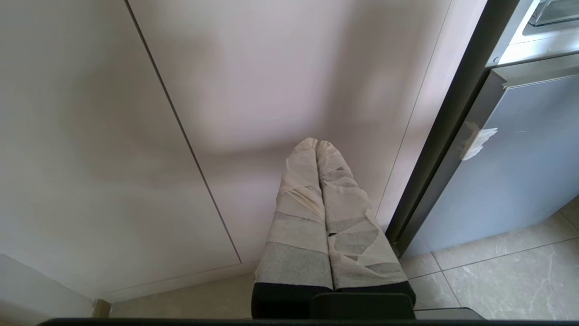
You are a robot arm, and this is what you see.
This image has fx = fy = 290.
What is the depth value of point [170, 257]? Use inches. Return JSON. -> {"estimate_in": 35.0}
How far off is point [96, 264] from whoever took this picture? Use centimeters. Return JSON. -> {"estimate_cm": 82.4}
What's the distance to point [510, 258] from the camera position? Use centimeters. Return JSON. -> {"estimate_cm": 111.8}
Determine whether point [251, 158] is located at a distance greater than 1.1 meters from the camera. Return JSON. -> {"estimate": false}
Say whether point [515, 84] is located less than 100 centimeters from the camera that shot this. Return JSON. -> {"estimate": true}
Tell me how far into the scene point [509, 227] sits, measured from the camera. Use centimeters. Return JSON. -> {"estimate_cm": 110.2}
